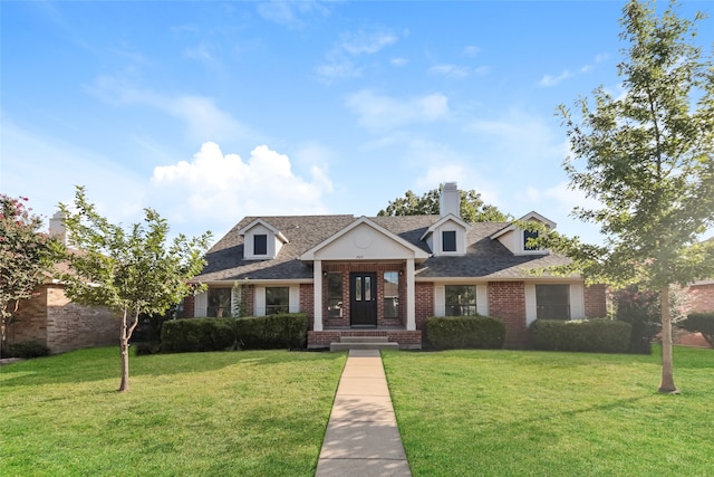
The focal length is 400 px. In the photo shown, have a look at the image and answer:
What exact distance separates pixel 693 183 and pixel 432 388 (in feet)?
20.6

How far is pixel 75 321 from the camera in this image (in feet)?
54.1

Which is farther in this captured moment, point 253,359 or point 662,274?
point 253,359

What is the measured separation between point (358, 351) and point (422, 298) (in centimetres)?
418

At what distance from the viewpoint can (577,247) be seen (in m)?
8.60

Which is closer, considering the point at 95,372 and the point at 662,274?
the point at 662,274

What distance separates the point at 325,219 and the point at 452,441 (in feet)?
56.4

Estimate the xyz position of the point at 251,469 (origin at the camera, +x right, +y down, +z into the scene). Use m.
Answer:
(-1.20, 2.63, 4.57)

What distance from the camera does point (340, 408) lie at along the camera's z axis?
7.01m

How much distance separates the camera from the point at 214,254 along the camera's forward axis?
19172mm

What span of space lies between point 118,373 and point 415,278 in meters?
10.5

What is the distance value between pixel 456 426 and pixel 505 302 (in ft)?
37.3

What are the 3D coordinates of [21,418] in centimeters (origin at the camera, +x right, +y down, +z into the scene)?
(-560, 300, 671)

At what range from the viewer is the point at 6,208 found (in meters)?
14.0

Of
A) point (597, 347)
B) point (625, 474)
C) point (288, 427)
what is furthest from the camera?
point (597, 347)

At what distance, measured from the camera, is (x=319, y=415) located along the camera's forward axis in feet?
21.5

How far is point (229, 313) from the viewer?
17.0 m

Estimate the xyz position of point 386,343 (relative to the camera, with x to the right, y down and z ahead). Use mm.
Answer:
(1072, 3804, 14570)

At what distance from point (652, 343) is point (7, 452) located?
20.5m

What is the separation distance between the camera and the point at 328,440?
5.49 meters

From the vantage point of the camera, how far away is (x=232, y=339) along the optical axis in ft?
49.2

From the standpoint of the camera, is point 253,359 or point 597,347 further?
point 597,347

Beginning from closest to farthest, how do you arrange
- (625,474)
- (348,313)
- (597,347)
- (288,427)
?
1. (625,474)
2. (288,427)
3. (597,347)
4. (348,313)
